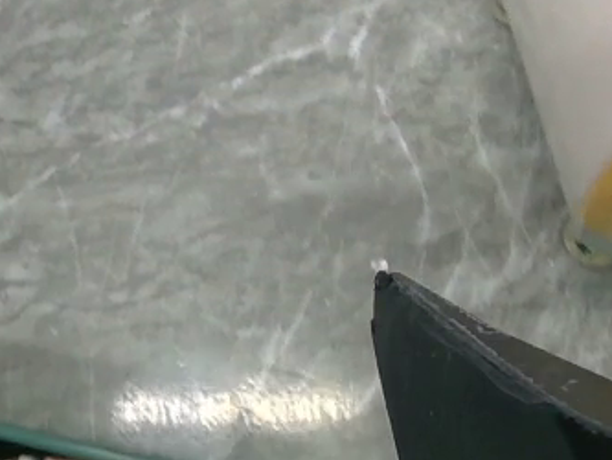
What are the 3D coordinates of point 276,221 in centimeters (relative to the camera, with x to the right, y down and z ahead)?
(-1.5, -0.4, 35.4)

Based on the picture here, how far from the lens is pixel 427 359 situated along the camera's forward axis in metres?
0.120

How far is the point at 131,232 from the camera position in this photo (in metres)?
0.358

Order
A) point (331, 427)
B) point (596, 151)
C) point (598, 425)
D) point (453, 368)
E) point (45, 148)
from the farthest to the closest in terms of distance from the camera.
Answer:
point (45, 148)
point (331, 427)
point (596, 151)
point (453, 368)
point (598, 425)

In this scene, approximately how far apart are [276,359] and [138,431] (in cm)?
7.2

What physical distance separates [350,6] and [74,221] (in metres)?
0.185

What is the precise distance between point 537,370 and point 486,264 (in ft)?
0.816

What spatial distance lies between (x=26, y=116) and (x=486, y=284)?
0.833 feet

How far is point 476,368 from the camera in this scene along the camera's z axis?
0.329 feet

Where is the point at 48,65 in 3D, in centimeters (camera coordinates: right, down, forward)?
(-14.6, -9.4, 39.1)

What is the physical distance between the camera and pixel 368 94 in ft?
1.219

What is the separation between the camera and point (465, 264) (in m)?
0.343

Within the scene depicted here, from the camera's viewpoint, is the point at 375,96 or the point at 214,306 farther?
the point at 375,96

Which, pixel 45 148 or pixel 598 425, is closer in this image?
pixel 598 425

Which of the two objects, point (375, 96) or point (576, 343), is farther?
point (375, 96)

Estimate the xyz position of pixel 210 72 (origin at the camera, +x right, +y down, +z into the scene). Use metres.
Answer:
(-0.052, -0.085, 0.382)

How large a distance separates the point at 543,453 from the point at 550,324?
262mm

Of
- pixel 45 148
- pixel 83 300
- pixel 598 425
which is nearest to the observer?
pixel 598 425

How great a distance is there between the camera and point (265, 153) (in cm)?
36.5

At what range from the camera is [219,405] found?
0.330 meters

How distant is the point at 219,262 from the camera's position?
0.350 m

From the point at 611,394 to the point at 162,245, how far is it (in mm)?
284

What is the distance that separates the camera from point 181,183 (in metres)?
0.364
